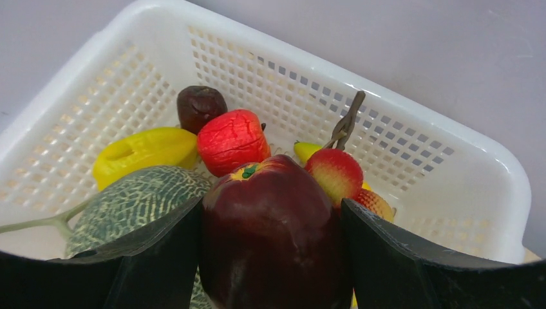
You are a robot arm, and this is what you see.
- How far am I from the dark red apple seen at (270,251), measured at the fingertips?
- 1.7 inches
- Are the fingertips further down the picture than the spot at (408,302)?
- no
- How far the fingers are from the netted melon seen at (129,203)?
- 3.6 inches
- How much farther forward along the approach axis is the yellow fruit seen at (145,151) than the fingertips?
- 3.5 inches
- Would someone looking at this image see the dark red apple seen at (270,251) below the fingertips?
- yes
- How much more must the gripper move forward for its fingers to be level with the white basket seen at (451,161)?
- 2.5 inches
